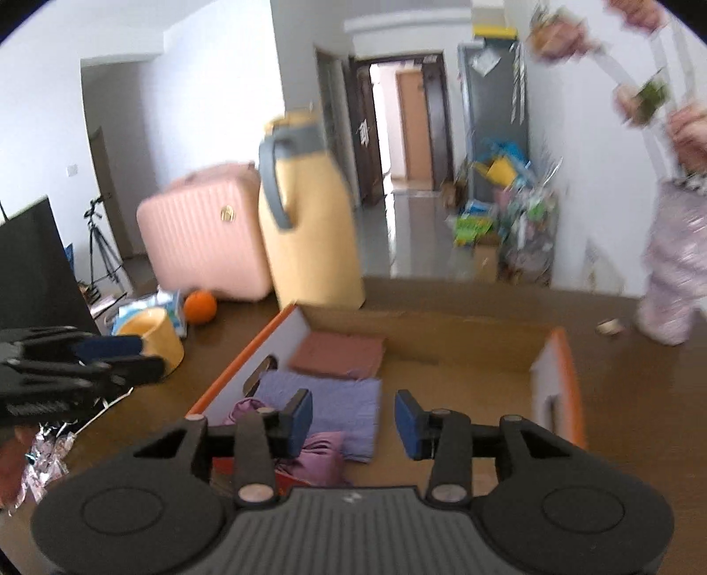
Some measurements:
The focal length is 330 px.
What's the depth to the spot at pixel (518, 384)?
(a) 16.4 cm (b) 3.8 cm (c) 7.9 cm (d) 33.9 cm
d
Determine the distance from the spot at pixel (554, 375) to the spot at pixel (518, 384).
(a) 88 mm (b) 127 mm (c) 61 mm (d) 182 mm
c
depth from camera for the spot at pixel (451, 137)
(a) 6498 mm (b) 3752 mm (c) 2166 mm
b
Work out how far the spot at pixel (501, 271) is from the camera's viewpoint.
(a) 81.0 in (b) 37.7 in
a
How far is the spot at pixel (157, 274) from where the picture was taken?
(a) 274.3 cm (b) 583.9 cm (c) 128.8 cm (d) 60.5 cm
d
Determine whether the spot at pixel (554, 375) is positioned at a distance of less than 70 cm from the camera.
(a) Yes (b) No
a
